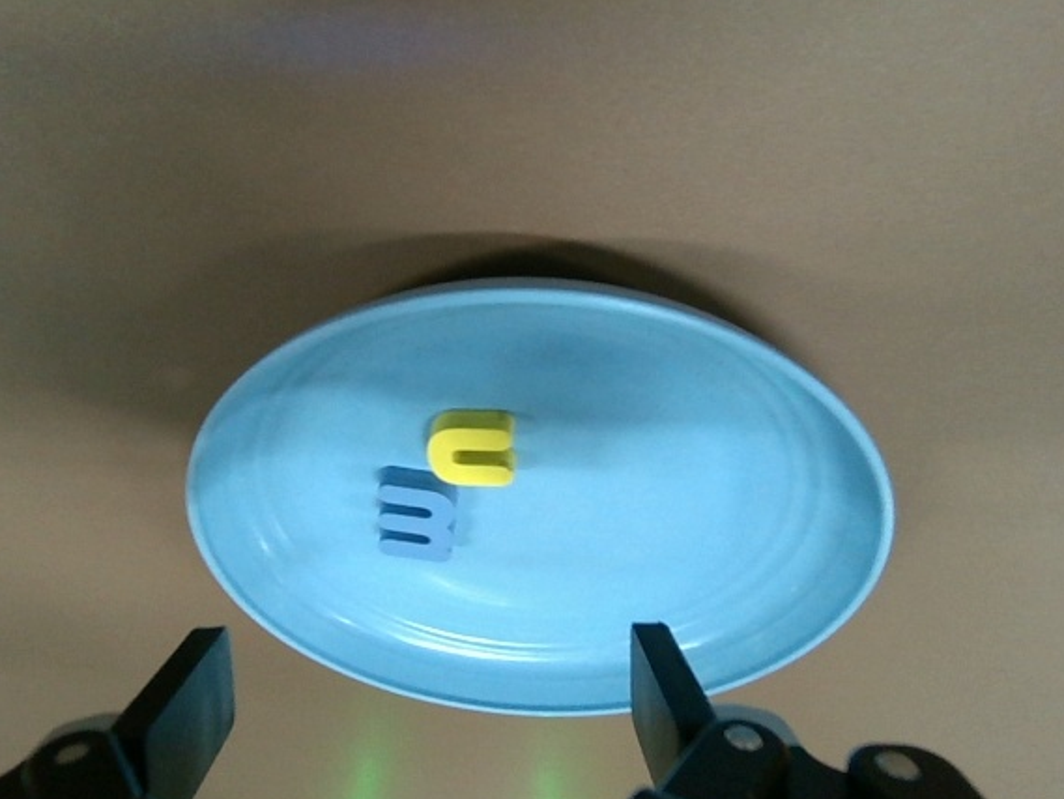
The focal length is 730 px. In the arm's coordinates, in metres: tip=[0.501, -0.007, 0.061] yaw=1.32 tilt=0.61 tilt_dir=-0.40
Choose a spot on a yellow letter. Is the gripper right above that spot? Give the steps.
Yellow letter: pixel (472, 444)
Spot straight below the gripper: (458, 467)
Error right in the picture: about 0.004 m
Error up in the picture: about 0.007 m
Picture right, in the arm's axes = (cos(yaw), sin(yaw)) = (cos(1.32), sin(1.32)) = (0.248, 0.969)
Picture up, in the arm's axes = (-sin(yaw), cos(yaw)) = (-0.969, 0.248)
Move = error right * picture right + error up * picture up = 0.004 * (0.248, 0.969) + 0.007 * (-0.969, 0.248) = (-0.006, 0.006) m
New position = tip + move = (0.501, -0.007) + (-0.006, 0.006) = (0.495, -0.001) m
Length of the move = sqrt((-0.006)^2 + 0.006^2) = 0.008 m
Lined up (within 0.02 m)? 0.008 < 0.02, so yes
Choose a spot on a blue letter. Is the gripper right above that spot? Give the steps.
Blue letter: pixel (421, 513)
Spot straight below the gripper: (458, 467)
Error right in the picture: about -0.013 m
Error up in the picture: about -0.027 m
Picture right, in the arm's axes = (cos(yaw), sin(yaw)) = (cos(1.32), sin(1.32)) = (0.248, 0.969)
Picture up, in the arm's axes = (-sin(yaw), cos(yaw)) = (-0.969, 0.248)
Move = error right * picture right + error up * picture up = -0.013 * (0.248, 0.969) + (-0.027) * (-0.969, 0.248) = (0.023, -0.019) m
New position = tip + move = (0.501, -0.007) + (0.023, -0.019) = (0.524, -0.026) m
Length of the move = sqrt(0.023^2 + (-0.019)^2) = 0.030 m
Lined up (within 0.02 m)? 0.030 >= 0.02, so no
